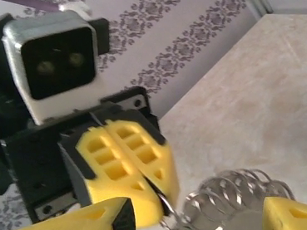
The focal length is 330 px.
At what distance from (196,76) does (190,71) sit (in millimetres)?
22

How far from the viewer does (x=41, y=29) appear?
17.8cm

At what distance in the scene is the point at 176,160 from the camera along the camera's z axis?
0.638m

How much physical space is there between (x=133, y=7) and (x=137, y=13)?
18 millimetres

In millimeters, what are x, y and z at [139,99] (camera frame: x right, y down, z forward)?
(-10, -12, 249)

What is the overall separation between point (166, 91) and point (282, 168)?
441mm

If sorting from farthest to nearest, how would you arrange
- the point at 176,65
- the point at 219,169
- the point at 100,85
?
the point at 176,65 > the point at 219,169 > the point at 100,85

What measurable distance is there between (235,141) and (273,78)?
0.153 metres

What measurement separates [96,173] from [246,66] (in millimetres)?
592

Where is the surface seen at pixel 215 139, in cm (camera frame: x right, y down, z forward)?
(11.4, 4.6, 59.9)

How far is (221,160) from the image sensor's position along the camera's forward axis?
0.549 metres

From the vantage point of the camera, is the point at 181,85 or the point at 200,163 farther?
the point at 181,85

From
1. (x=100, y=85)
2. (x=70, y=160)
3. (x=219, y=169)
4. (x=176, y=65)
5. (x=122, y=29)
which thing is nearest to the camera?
(x=70, y=160)

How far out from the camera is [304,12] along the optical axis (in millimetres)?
724

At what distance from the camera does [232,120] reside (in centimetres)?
60.2

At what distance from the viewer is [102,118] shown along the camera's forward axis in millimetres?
207

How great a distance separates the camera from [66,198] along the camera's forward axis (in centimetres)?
23.2

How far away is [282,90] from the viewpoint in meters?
0.564

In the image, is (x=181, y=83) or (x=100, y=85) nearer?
(x=100, y=85)

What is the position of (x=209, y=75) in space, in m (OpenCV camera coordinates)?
(0.136, -0.096, 0.787)

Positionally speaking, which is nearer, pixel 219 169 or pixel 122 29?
pixel 219 169

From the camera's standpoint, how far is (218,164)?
0.549 metres

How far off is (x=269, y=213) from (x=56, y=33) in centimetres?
14.3
